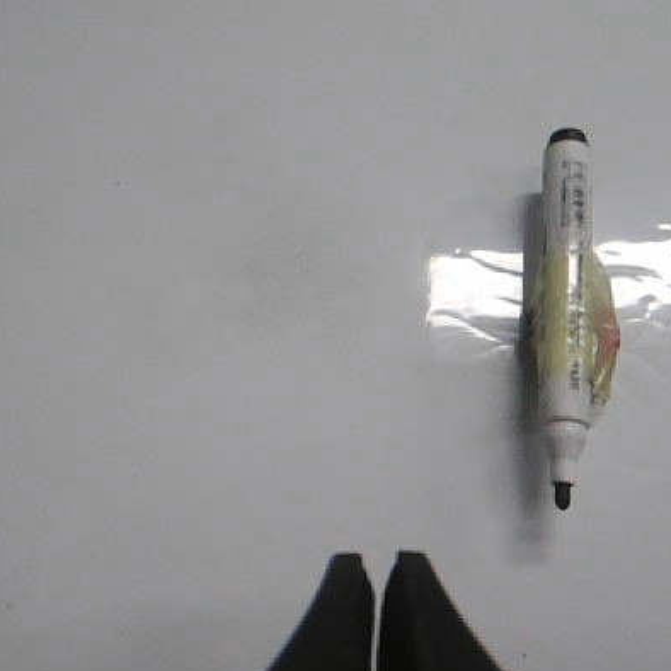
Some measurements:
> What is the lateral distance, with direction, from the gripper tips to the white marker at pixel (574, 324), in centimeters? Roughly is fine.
6 right
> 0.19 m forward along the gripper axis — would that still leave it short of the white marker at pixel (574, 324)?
no
